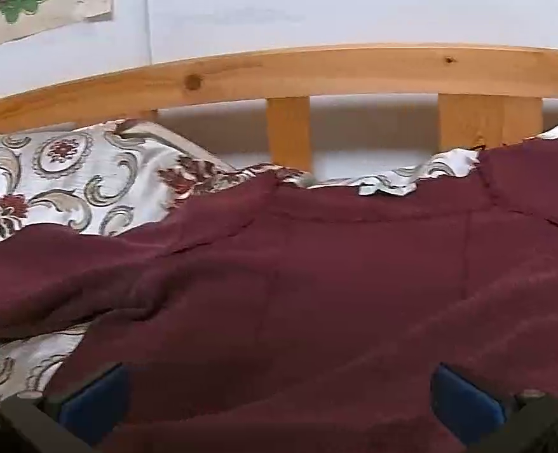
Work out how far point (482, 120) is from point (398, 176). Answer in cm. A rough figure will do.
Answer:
Roughly 12 cm
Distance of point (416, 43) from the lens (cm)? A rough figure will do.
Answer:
Roughly 47 cm
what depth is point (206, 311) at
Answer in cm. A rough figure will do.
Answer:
Roughly 30 cm
